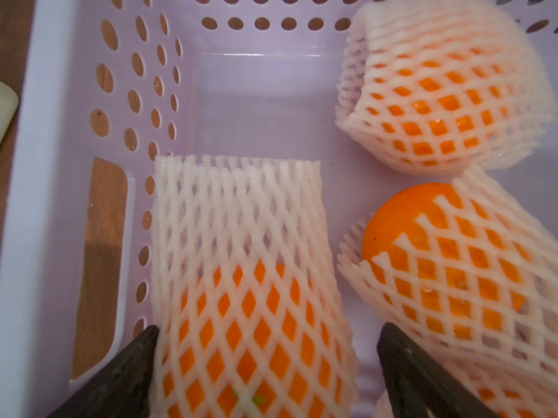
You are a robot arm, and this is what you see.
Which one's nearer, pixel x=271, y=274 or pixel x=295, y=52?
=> Pixel x=271, y=274
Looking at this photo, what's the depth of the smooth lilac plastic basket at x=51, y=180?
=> 0.063 metres
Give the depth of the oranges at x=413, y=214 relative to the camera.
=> 0.098 metres
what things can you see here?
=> there are orange fruits in foam net sleeves, a plastic basket, and two dark gripper tips.
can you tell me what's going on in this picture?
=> a gripper is reaching into a pale purple basket that holds several orange fruits wrapped in white foam netting.
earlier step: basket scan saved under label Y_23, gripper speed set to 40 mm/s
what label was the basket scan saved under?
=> the basket scan was saved under label Y_23.
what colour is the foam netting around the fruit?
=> the foam netting is white.
